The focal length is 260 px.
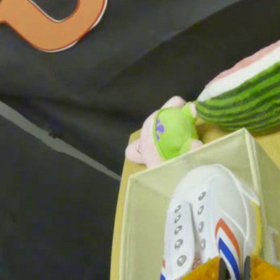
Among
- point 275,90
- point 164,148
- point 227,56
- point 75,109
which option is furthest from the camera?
point 75,109

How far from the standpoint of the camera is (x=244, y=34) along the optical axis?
21.59 inches

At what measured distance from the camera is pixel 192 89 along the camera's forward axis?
2.296 ft

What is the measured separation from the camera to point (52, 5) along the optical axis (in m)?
0.560

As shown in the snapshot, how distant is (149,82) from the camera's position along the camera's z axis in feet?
2.318

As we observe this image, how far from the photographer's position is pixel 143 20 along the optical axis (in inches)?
22.50

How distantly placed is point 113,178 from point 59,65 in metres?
0.548

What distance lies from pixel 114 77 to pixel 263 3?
44.4 centimetres

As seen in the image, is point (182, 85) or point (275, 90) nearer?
point (275, 90)

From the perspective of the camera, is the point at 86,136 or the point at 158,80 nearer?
the point at 158,80

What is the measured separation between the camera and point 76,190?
36.72 inches

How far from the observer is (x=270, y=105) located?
36.4 cm

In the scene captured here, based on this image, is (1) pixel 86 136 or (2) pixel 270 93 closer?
(2) pixel 270 93

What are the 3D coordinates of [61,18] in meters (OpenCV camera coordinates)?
(-0.237, -0.351, 0.588)

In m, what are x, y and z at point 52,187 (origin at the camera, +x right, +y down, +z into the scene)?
(-0.326, 0.182, 0.887)

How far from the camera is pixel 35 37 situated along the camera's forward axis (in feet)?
2.076

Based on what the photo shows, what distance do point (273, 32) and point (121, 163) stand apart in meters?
0.725

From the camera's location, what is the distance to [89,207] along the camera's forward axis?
3.072 feet

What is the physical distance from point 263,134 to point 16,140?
0.797m

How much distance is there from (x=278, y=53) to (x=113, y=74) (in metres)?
0.461

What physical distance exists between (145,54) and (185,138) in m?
0.295

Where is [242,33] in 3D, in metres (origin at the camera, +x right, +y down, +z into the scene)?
(0.225, -0.303, 0.548)

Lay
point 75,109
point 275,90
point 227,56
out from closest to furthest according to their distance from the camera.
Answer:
point 275,90
point 227,56
point 75,109
